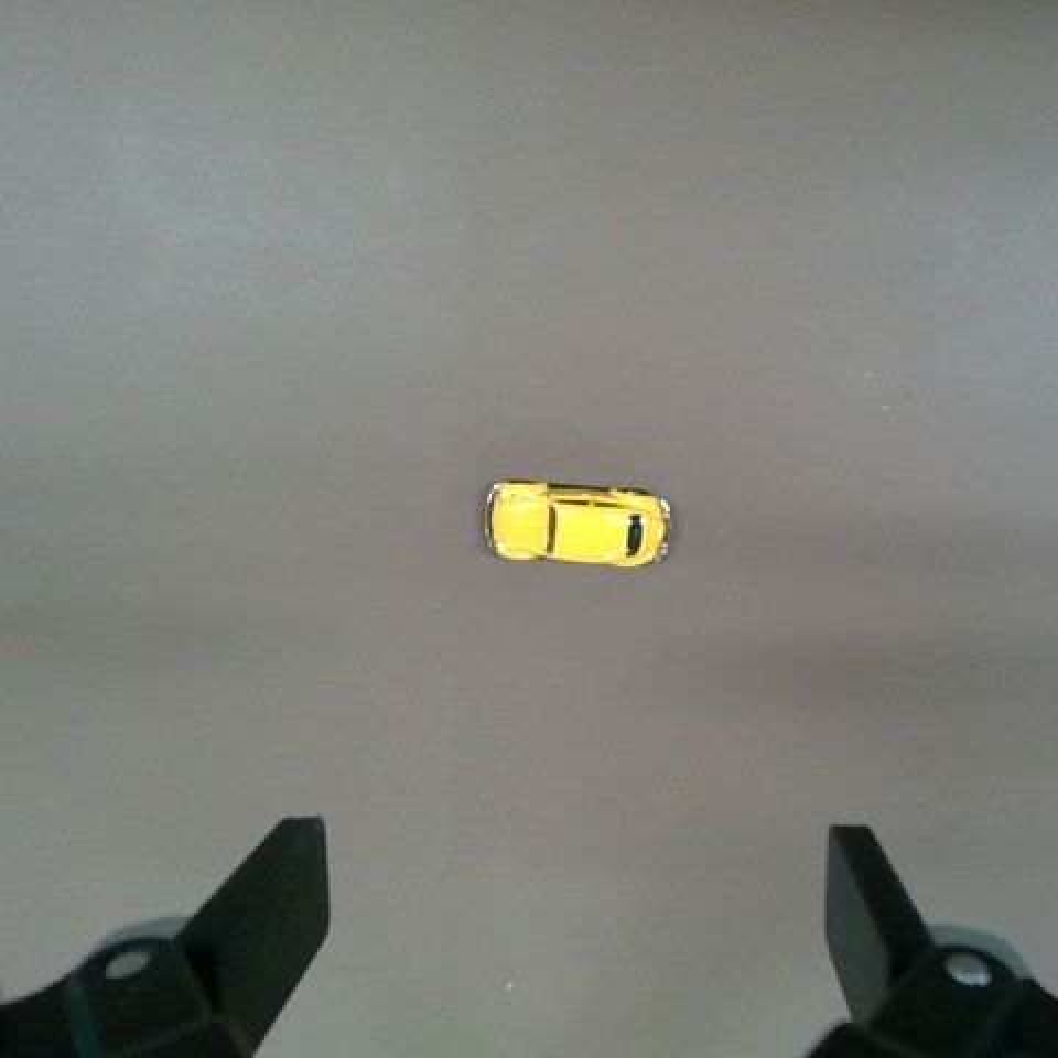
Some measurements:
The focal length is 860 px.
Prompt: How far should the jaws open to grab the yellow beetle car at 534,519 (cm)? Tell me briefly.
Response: The span of the yellow beetle car at 534,519 from edge to edge is 4.6 cm.

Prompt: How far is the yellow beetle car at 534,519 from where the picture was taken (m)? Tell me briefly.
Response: Looking through the camera, the yellow beetle car at 534,519 is about 0.503 m away.

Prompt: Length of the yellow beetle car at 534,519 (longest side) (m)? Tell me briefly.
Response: From one end to the other, the yellow beetle car at 534,519 is roughly 0.112 m.

